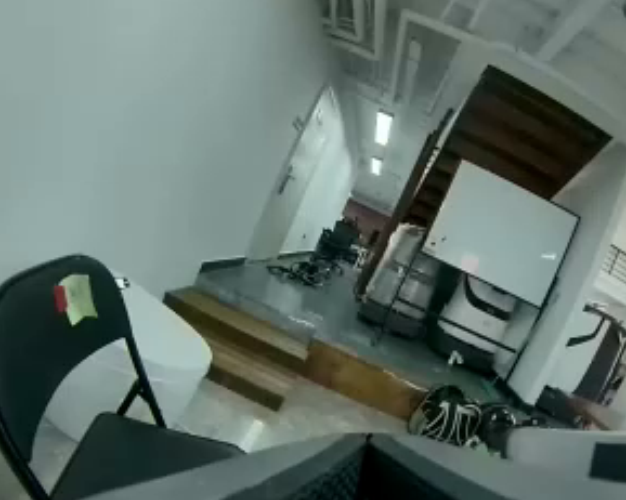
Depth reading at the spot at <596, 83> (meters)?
1.79 m.
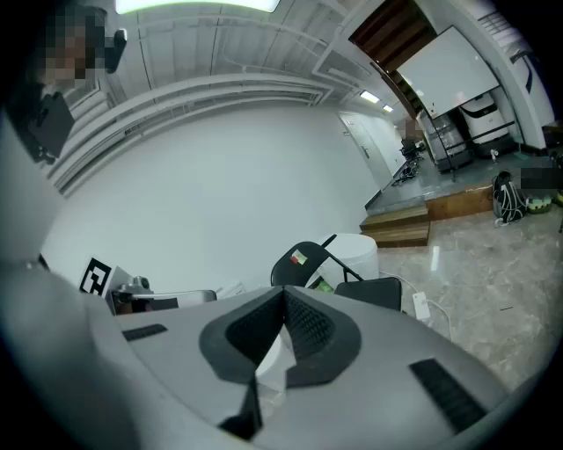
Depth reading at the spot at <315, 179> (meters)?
1.81 m.
